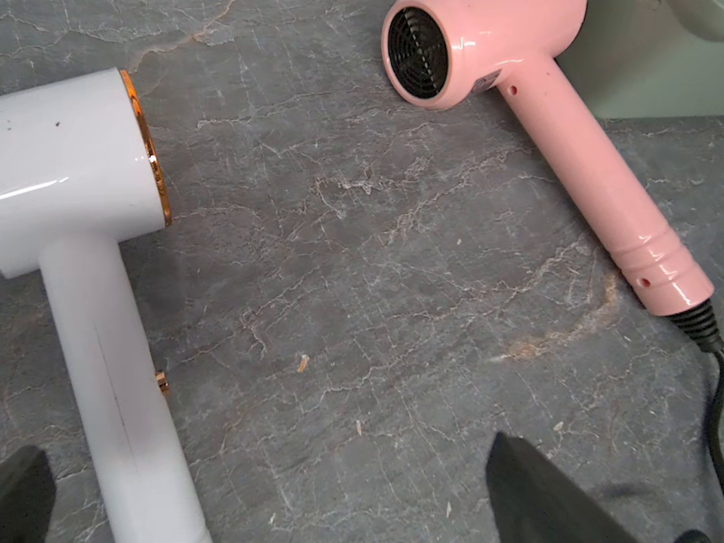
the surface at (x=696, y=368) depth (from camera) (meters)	0.329
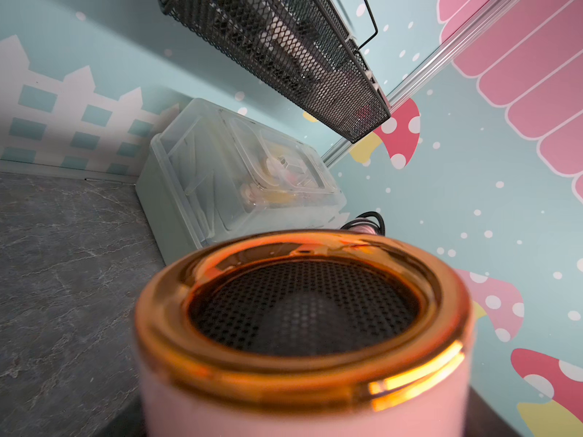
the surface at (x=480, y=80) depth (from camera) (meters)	0.606
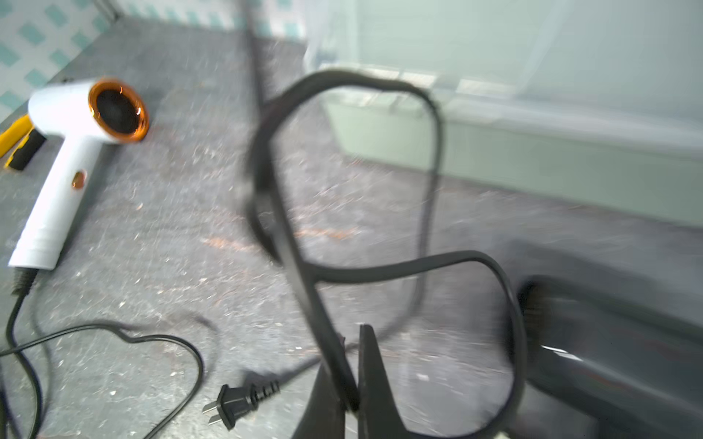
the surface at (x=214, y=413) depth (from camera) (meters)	0.209
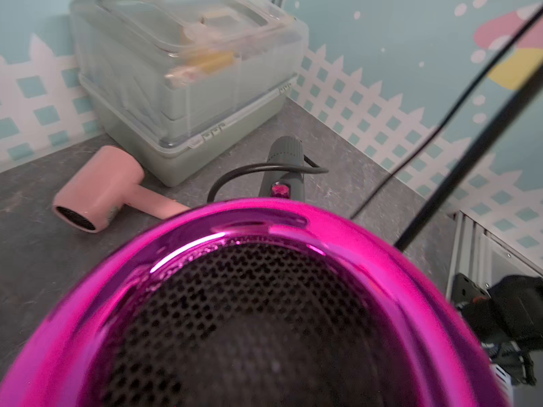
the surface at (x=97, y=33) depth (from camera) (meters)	0.269
